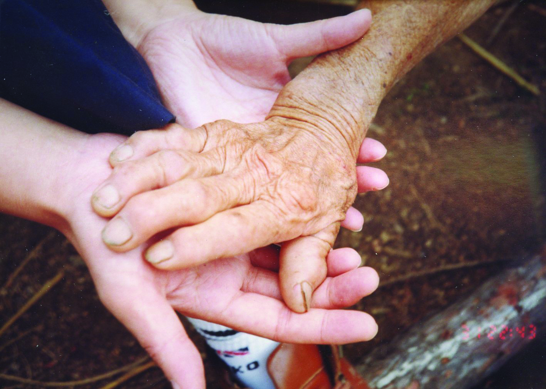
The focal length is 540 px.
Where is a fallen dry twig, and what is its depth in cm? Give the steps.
Pixel: (499, 64)
Opposite edges: (459, 35), (539, 94)
Apparent size = sqrt((539 - 459)**2 + (94 - 35)**2) = 99 px
True size ~ 12.0 cm
Depth = focal length * true size / apparent size = 540 * 12.0 / 99 = 65.5 cm
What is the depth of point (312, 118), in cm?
37.2
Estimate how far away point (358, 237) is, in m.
0.544
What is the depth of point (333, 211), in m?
0.348
